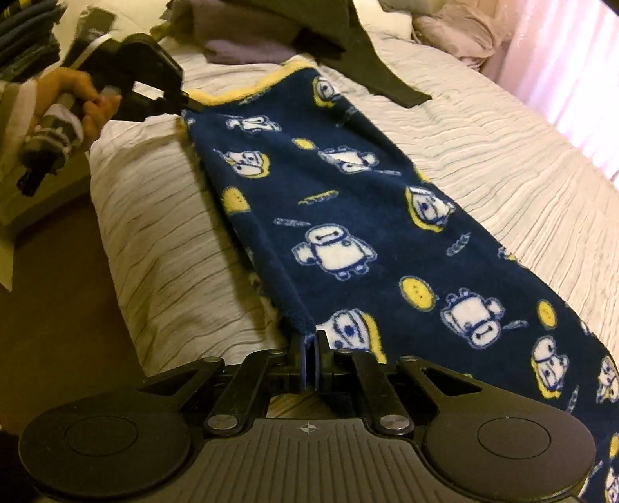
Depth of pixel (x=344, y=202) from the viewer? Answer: 22.6 cm.
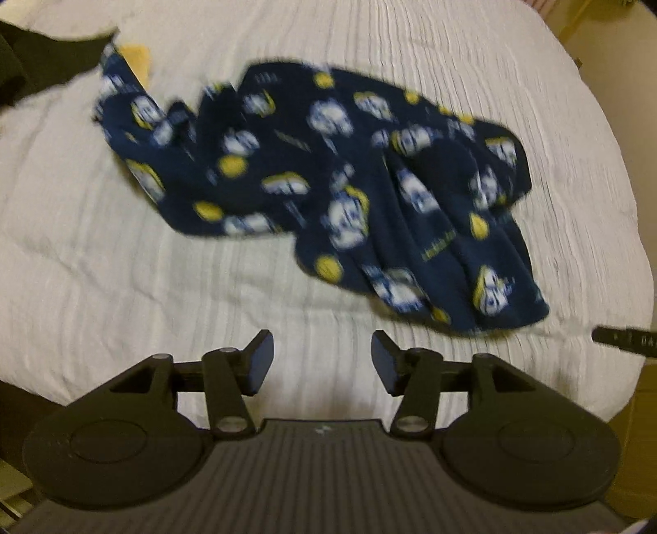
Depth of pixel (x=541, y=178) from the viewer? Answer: 43.9 cm.
